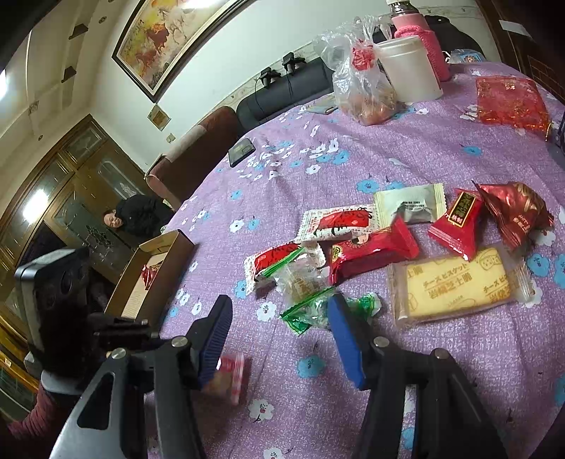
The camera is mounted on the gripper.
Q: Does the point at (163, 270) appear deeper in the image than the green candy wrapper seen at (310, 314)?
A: Yes.
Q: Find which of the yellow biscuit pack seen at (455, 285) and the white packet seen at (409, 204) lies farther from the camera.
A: white packet
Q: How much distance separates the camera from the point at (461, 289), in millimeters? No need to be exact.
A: 82
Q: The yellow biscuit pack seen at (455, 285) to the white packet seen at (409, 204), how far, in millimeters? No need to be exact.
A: 66
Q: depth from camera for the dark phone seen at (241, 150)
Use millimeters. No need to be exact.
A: 540
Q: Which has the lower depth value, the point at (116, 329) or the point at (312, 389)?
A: point at (312, 389)
